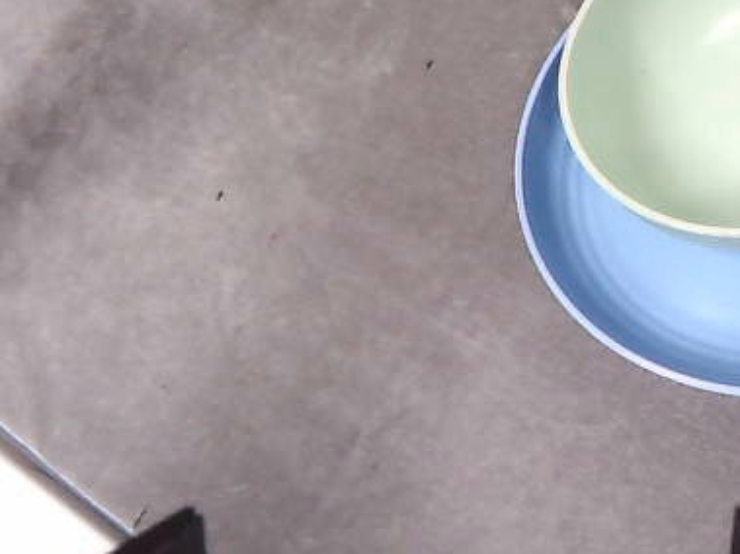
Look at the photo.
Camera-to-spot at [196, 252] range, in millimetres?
441 millimeters, roughly.
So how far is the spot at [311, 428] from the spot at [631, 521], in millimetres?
About 141 millimeters, straight-line.
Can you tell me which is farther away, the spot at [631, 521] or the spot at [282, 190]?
The spot at [282, 190] is more distant.
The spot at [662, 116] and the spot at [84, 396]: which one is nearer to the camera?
The spot at [662, 116] is nearer the lens.
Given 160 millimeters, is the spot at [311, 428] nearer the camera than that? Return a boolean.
False
